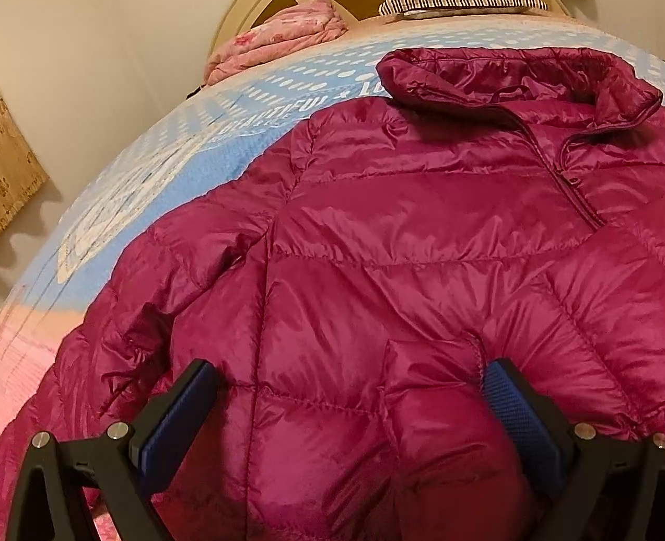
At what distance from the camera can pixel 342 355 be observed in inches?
3.96

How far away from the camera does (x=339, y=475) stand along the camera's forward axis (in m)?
0.076

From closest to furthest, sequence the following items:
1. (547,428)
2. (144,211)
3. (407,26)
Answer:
(547,428)
(144,211)
(407,26)

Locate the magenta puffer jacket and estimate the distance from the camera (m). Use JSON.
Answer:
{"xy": [424, 275], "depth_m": 0.114}

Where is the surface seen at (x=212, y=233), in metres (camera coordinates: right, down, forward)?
(-0.064, -0.020, 0.163)

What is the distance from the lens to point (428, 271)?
115 millimetres

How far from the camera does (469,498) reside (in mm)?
60

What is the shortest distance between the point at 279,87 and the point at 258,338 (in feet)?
1.869

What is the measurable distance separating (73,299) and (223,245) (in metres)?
0.258

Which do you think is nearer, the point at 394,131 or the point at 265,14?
the point at 394,131

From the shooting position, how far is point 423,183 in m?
0.157

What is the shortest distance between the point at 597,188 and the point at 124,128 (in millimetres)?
2119

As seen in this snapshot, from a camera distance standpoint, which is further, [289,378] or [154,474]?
[289,378]

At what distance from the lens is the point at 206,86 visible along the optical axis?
3.666 feet

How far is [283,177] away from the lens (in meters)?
0.201

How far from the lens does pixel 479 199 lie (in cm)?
13.6

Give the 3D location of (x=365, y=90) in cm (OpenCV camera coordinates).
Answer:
(3.9, -22.4, 35.6)

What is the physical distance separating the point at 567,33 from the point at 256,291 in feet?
2.846
